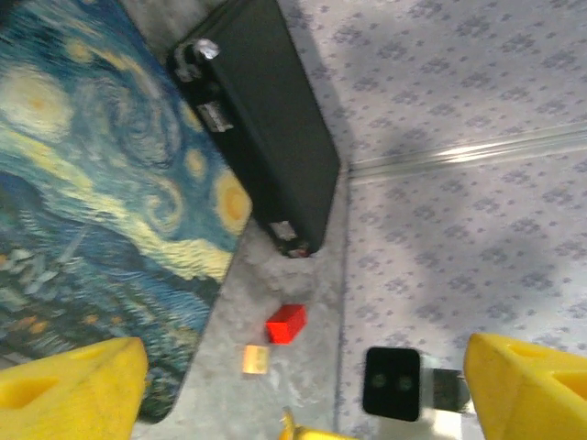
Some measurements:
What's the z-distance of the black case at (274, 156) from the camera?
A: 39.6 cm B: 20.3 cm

A

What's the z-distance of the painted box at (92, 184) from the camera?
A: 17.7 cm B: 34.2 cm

A

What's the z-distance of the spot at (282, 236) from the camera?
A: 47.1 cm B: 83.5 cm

A

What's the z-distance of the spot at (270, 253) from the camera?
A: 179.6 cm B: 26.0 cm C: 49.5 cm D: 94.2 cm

C

